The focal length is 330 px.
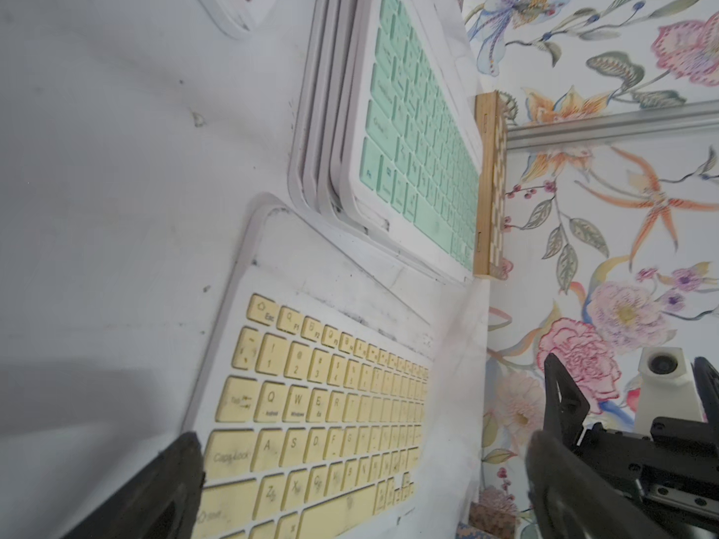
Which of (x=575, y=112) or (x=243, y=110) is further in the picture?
(x=575, y=112)

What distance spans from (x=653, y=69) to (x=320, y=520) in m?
0.705

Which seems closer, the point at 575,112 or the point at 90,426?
the point at 90,426

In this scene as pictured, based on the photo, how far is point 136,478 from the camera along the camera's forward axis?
77mm

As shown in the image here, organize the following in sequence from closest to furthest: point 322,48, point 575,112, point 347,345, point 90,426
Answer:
point 90,426
point 322,48
point 347,345
point 575,112

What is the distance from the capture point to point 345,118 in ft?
0.463

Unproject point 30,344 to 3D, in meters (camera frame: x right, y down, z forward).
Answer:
(-0.074, 0.016, 0.076)

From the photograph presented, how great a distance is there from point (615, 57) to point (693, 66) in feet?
0.369

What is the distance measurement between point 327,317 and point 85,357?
0.103 m

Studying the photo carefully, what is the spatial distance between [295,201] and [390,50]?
8.5 cm

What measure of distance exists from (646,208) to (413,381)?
0.591 meters

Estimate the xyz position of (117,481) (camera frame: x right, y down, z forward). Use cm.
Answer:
(-6.6, 5.5, 9.3)

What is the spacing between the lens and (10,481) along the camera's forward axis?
0.245 feet

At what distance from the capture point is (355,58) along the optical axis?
0.145 meters

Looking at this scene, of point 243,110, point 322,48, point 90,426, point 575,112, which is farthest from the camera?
point 575,112

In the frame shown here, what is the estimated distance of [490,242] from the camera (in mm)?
442

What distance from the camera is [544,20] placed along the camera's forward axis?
44.9cm

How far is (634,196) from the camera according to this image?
595mm

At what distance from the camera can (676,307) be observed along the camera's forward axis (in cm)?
54.7

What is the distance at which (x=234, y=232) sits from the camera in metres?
0.122

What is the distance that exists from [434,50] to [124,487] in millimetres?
243

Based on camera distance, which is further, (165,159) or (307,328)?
(307,328)

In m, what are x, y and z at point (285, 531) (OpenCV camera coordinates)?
(-0.033, 0.111, 0.152)
